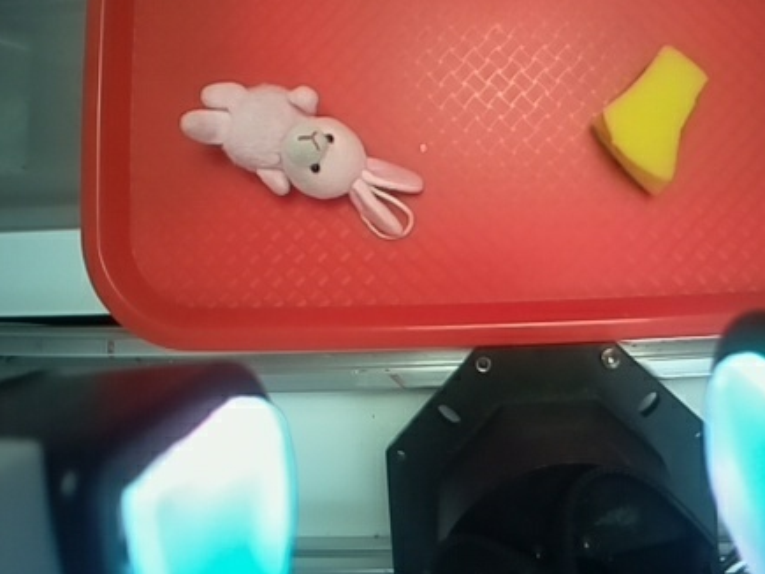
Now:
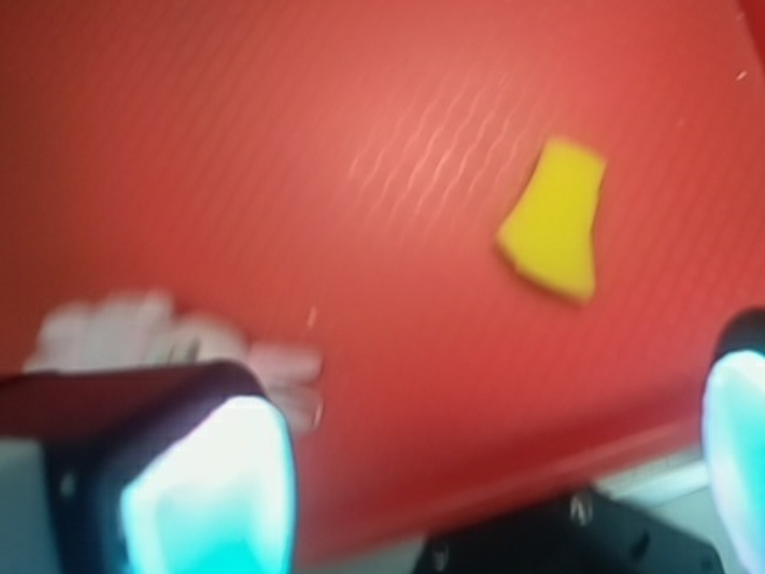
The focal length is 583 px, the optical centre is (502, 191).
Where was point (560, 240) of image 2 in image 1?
[652, 131]
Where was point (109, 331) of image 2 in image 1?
[261, 107]
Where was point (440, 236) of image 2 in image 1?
[546, 110]
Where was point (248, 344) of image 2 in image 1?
[366, 155]
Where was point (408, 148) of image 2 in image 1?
[538, 30]
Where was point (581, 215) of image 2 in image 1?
[675, 115]
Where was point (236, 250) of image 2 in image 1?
[374, 76]
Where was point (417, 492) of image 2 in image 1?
[474, 314]
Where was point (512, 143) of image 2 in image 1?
[626, 49]
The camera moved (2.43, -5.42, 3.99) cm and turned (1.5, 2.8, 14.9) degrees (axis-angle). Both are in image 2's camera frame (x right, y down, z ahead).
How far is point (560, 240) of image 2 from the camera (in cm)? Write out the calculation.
Same point in image 1: (652, 131)
Lens distortion: small
Without the rotation = (652, 131) rotated by (-1.5, -2.8, -14.9) degrees = (604, 114)
Parallax in y = 114 - 240 = -126 px
Pixels from centre = 114 - 191 = -77 px
Depth = (focal length * move down - pixels from centre * move ahead) / parallax = (583 * (-5.42) - (-77) * 3.99) / (-126) = (-3159.86 - (-307.23)) / (-126) = -2852.63 / (-126) = 22.6 cm
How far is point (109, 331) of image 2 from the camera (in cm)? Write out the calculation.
Same point in image 1: (261, 107)
Lens distortion: too large to triangulate
Depth: about 21.4 cm
